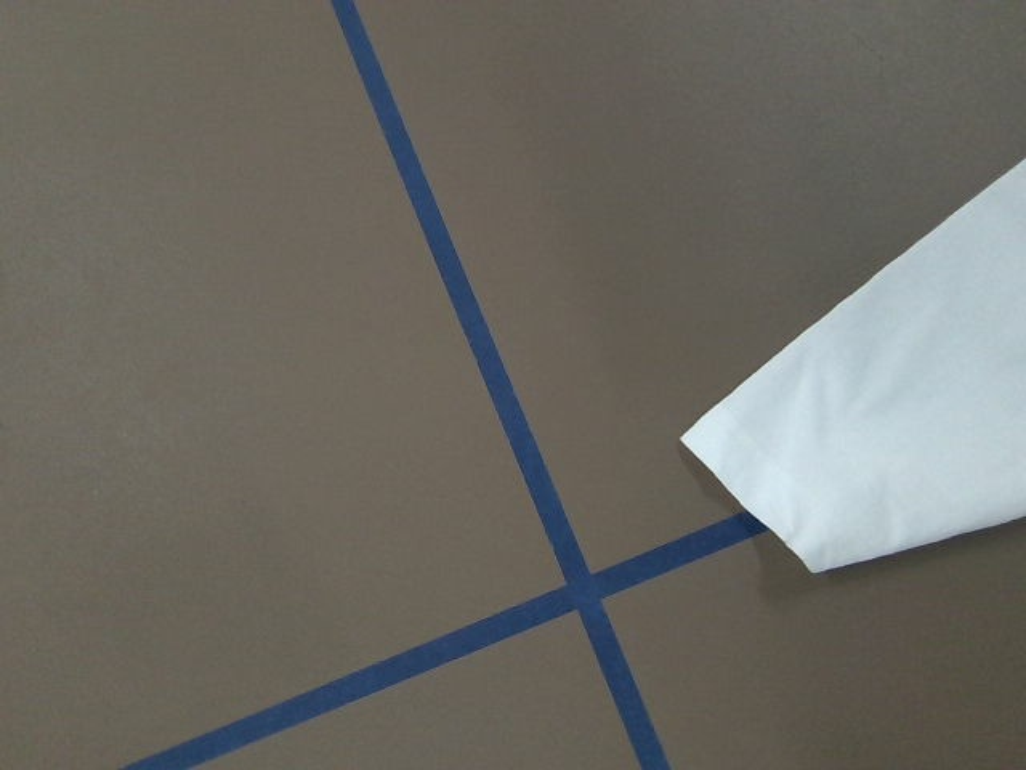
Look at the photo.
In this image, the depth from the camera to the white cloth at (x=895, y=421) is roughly 28 cm.
